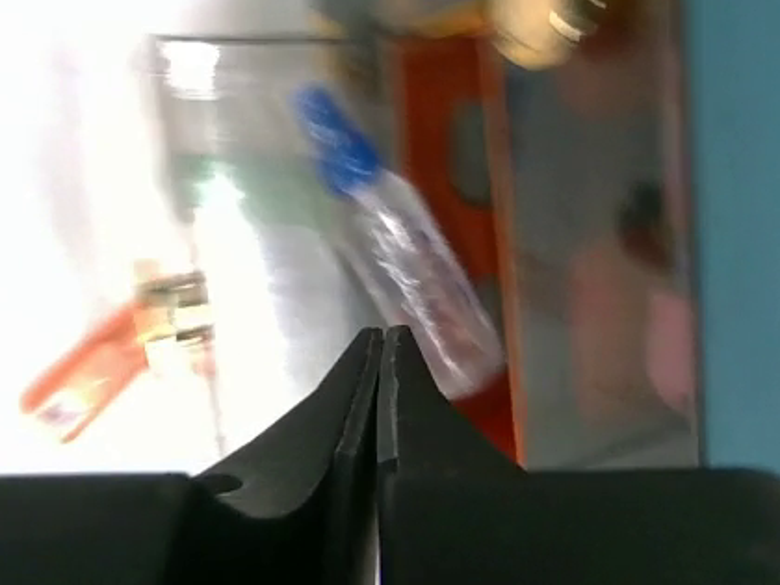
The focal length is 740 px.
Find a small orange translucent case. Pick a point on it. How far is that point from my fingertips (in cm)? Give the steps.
Where the fingertips would meet: at (386, 343), depth ≈ 14.9 cm
Small orange translucent case: at (71, 392), depth ≈ 32.3 cm
Forward = object depth - fingertip depth = 32.3 - 14.9 = 17.4 cm
Right of the fingertips ≈ -14.6 cm
Down from the fingertips ≈ 4.5 cm
Total distance = sqrt(forward^2 + right^2 + down^2) = sqrt(17.4^2 + (-14.6)^2 + 4.5^2) = 23.2 cm
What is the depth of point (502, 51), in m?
0.203
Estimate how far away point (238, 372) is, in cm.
35.8
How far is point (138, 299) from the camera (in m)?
0.333
